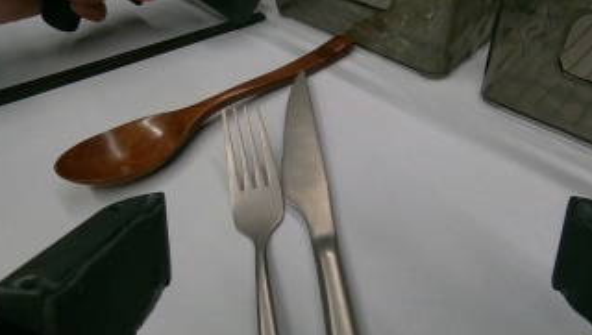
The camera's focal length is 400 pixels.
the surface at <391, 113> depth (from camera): 21.2 centimetres
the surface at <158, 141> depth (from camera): 21.4 centimetres
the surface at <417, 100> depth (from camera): 21.6 centimetres
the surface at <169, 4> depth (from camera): 35.2 centimetres
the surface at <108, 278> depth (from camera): 6.9 centimetres
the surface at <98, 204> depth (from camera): 20.4 centimetres
